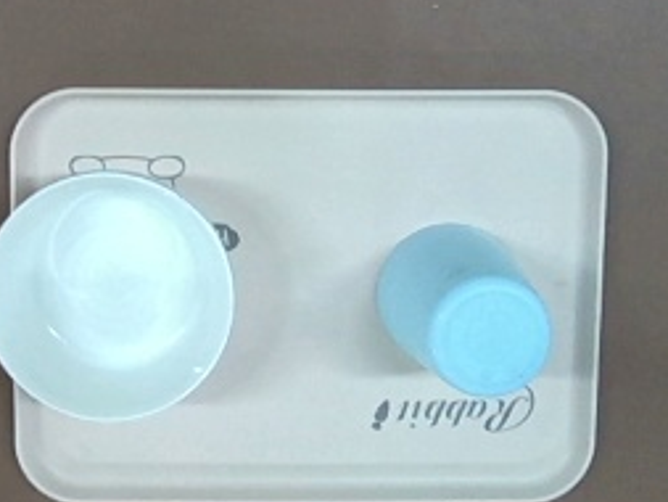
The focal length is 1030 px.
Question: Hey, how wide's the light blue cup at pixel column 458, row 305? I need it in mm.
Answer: 62 mm

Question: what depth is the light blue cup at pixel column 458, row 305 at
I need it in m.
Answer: 0.451 m

